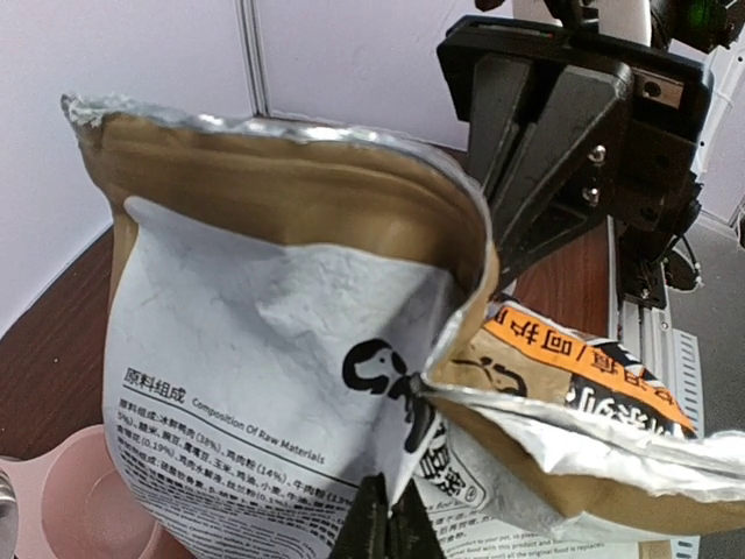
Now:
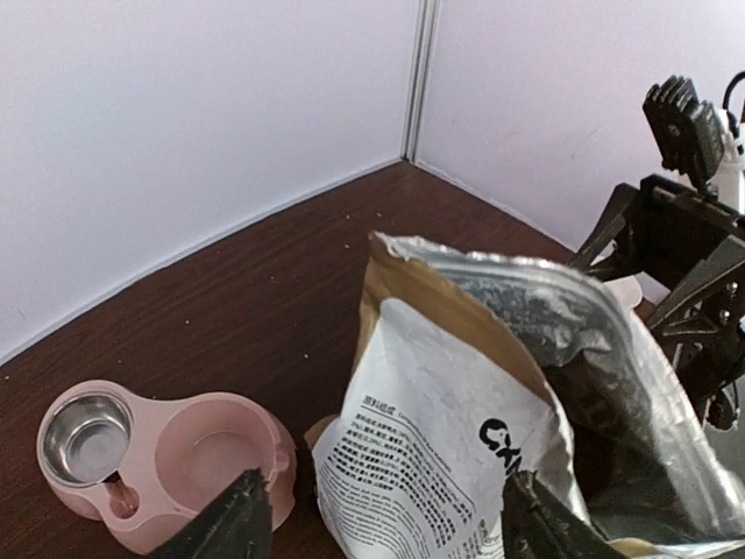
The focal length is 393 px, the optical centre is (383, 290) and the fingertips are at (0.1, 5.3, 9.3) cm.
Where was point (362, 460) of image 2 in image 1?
[155, 479]
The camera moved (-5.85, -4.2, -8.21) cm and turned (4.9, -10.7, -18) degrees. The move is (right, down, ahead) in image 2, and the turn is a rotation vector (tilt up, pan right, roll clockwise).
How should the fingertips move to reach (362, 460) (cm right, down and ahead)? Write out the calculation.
Same point in image 1: (155, 479)
Lens distortion: too large to triangulate
Depth by eye ≈ 19.9 cm
Right of the camera ≈ -1.1 cm
Down from the camera ≈ 9.2 cm
Offset = (right, down, depth) − fingertips = (-1.1, 9.2, 19.9) − (0.1, 5.3, 9.3) = (-1.2, 3.9, 10.6) cm
Would closing now pinch that exact spot? no
